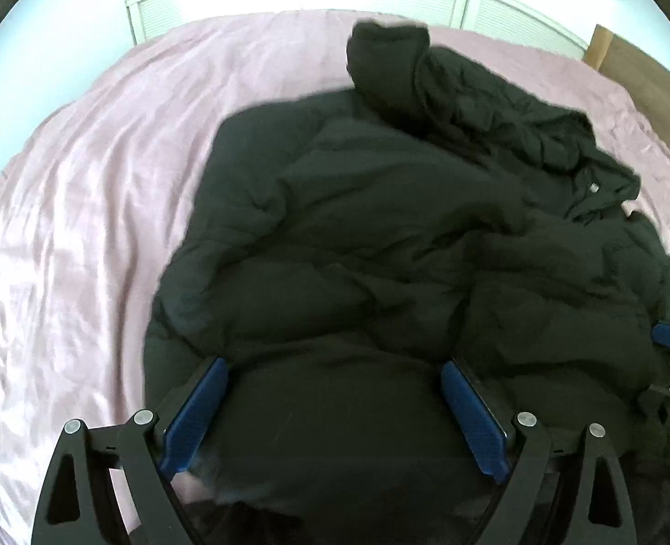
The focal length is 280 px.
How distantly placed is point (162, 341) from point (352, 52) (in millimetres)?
260

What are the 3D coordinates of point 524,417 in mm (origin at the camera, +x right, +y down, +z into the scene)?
(57, 42, 63)

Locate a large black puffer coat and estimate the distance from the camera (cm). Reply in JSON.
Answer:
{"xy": [374, 225], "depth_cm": 12.5}

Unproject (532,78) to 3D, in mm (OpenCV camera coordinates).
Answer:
(528, -527, 483)

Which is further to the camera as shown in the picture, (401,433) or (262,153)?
(262,153)

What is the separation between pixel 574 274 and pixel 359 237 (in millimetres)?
111

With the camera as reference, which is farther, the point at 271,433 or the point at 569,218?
the point at 569,218

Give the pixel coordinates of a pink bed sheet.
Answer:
(76,225)

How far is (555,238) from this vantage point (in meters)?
0.114

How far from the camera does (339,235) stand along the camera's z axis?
127 mm

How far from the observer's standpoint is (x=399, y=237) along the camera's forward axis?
0.124 m

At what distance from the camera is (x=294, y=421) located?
87mm

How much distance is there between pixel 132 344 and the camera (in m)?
0.138

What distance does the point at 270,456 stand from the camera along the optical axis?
0.252 ft

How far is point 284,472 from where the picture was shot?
2.92 inches

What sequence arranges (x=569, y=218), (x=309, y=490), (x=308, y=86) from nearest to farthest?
(x=309, y=490)
(x=569, y=218)
(x=308, y=86)

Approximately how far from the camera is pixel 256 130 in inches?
6.16

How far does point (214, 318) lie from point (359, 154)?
103mm

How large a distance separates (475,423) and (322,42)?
2.080 ft
